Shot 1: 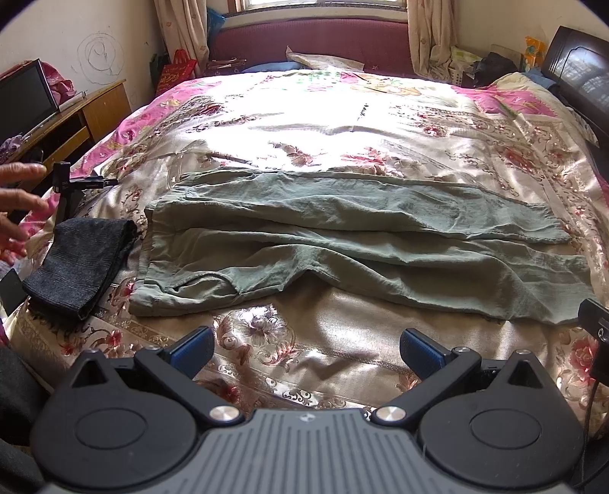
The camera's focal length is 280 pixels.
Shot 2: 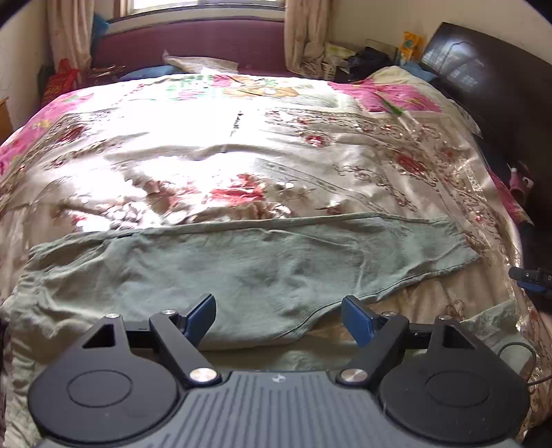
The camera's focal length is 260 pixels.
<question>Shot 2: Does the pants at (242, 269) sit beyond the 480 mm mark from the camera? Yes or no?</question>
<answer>No</answer>
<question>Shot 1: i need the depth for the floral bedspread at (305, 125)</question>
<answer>666 mm</answer>
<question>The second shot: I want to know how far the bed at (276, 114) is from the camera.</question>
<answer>673 mm</answer>
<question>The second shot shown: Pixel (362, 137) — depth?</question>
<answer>637 mm</answer>
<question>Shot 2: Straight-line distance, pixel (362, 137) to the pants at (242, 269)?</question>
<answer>523 mm</answer>
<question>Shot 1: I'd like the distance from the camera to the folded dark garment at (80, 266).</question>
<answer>384 mm</answer>
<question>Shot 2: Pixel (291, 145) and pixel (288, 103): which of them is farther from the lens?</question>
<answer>Pixel (288, 103)</answer>
